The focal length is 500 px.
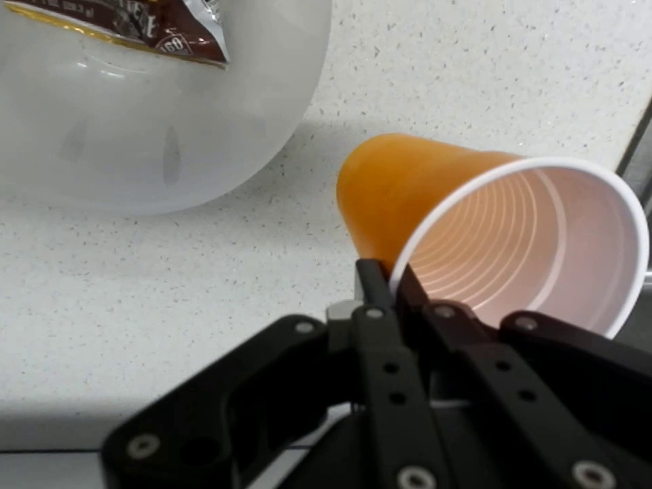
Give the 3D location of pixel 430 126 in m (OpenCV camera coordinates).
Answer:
(0.069, -0.079, 0.338)

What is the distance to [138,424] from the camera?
0.089 meters

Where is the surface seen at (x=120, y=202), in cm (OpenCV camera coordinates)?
(-11.4, -2.3, 26.8)

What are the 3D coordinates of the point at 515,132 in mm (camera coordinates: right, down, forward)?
(127, -76, 347)

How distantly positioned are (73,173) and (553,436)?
0.267 m

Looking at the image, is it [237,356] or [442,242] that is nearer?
[237,356]

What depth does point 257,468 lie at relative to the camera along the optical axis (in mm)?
106

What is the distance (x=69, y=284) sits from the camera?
382 mm

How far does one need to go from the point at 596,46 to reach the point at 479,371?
0.969ft

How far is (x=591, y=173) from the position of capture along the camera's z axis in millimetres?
160

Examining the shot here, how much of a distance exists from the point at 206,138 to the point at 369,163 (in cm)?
10.6

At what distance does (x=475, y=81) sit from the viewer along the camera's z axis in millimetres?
322

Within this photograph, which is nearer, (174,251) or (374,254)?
(374,254)

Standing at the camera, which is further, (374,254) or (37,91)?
(37,91)

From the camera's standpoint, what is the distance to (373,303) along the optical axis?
13.7cm

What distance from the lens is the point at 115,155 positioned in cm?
28.0

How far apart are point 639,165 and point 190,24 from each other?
32.1 cm

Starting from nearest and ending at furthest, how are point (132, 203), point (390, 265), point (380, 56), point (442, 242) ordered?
point (390, 265)
point (442, 242)
point (132, 203)
point (380, 56)

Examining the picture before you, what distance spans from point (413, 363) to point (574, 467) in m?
0.034

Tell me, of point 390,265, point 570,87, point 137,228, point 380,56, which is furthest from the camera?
point 137,228

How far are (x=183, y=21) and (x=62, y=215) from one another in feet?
0.574

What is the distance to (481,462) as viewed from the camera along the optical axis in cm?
8.5

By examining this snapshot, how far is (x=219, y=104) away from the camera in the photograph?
0.928 feet
